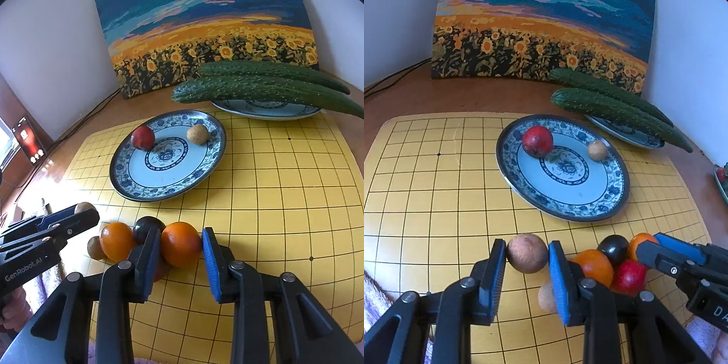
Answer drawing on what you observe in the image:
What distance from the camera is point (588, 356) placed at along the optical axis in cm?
4.1

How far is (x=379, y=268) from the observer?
0.311ft

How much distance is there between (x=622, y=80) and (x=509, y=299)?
489mm

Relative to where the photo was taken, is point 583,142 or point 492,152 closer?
point 492,152

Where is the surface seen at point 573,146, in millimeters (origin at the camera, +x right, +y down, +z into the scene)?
(35, -44, 235)

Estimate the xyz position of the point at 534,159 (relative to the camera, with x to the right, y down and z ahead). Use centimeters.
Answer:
(-1.2, -2.3, 20.1)

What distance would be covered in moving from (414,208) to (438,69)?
284 mm

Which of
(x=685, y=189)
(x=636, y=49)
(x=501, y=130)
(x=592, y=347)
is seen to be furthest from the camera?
(x=636, y=49)

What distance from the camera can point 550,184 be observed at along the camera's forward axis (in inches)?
7.32

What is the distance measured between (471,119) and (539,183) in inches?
4.95

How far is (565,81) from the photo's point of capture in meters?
0.304

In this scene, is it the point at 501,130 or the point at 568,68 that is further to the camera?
the point at 568,68

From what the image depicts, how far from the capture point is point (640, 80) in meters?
0.417

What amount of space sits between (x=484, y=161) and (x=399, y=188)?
88 millimetres

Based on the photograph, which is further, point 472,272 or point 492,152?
point 492,152

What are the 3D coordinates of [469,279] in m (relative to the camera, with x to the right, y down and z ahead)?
(-0.033, 0.043, 0.074)

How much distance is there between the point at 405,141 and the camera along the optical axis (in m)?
0.175

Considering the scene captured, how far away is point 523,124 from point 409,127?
0.143m

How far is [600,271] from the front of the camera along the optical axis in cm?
11.9

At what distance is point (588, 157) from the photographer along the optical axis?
228mm

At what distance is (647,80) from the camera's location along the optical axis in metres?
0.467

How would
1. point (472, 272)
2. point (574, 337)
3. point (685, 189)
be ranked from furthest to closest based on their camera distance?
point (685, 189)
point (574, 337)
point (472, 272)

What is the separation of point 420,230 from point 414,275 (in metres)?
0.036
